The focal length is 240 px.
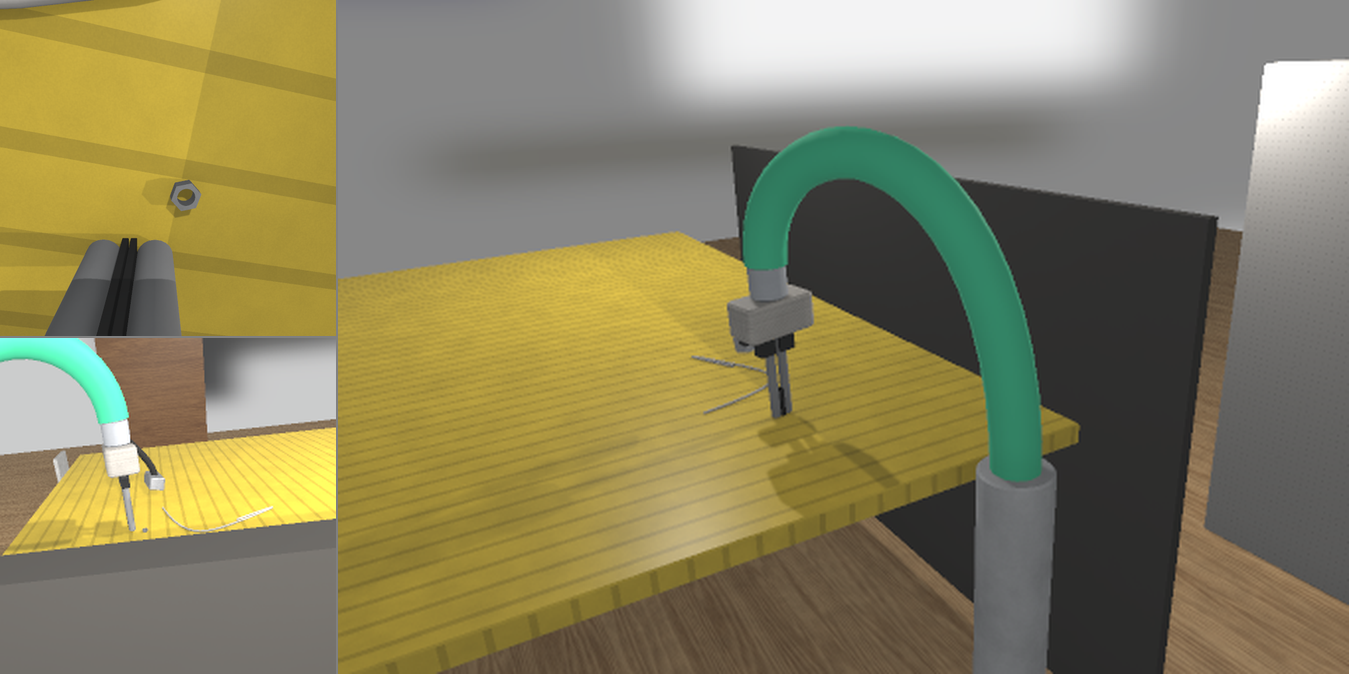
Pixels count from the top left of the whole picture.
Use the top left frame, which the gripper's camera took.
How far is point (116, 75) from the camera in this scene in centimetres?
7.9

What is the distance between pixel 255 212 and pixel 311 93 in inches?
1.89

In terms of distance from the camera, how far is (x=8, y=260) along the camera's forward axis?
91 millimetres

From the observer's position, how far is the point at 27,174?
0.275ft

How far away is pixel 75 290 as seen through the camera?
6.4 centimetres

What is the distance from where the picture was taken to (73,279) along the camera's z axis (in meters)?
0.070

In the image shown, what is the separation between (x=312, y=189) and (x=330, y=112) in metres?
0.029

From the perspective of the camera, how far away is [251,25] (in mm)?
80

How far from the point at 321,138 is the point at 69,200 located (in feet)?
0.318

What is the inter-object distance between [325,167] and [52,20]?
10.9 cm

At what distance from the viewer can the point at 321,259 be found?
103 millimetres

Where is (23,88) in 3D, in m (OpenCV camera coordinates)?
(-0.048, -0.027, 0.077)

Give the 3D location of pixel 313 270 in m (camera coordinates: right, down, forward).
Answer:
(0.062, 0.044, 0.104)

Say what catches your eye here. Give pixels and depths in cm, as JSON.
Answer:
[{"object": "nut", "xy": [186, 202], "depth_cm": 8.9}]

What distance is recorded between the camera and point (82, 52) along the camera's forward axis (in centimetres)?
7.7
